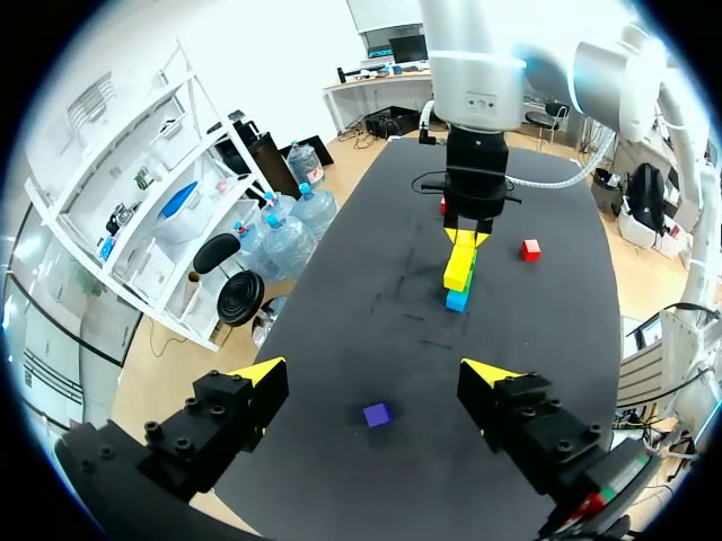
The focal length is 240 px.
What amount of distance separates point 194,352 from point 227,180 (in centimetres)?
130.8

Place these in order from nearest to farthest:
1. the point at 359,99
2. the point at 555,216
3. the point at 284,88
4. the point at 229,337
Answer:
the point at 555,216, the point at 229,337, the point at 284,88, the point at 359,99

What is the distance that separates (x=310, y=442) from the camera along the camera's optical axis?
0.31 metres

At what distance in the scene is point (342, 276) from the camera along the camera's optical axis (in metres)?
0.47

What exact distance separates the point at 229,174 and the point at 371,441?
186.3cm

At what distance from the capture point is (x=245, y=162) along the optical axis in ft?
4.21

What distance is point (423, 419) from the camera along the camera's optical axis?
29.6 centimetres

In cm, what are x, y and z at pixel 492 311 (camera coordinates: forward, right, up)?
(35.8, 20.2, -6.0)

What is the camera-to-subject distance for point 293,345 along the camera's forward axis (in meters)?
0.41

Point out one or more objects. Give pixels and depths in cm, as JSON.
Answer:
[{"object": "purple cube", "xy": [379, 415], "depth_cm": 29.0}]

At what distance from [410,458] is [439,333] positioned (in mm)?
205

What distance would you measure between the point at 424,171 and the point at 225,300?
1.10 m

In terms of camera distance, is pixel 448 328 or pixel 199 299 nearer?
pixel 448 328

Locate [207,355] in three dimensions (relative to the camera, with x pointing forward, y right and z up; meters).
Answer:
(1.342, -1.188, -0.578)

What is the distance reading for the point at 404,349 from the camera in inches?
14.35

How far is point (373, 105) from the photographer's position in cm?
270.1

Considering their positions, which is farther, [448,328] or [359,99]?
[359,99]

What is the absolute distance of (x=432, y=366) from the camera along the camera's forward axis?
0.34 meters
